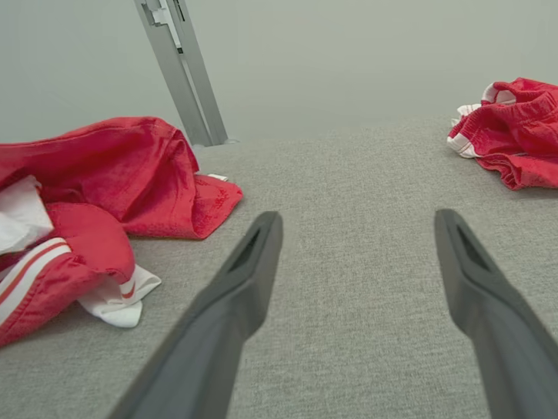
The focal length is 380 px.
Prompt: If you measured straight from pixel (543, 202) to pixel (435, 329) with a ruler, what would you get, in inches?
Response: approx 5.7 inches

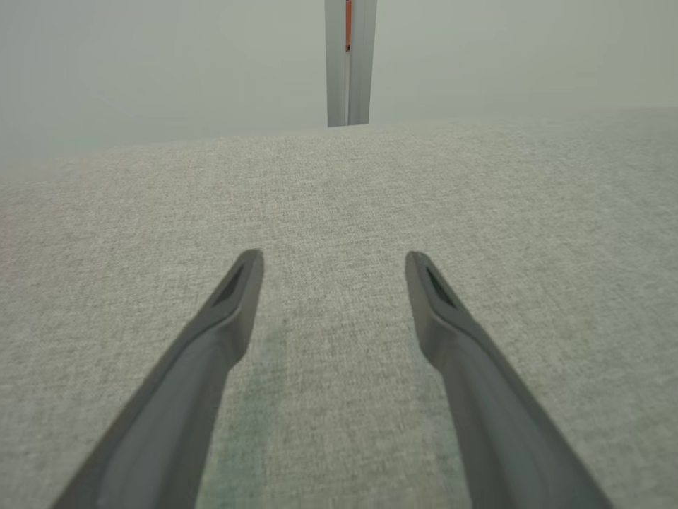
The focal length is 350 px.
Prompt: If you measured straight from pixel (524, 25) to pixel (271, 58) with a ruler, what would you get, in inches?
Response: approx 16.7 inches

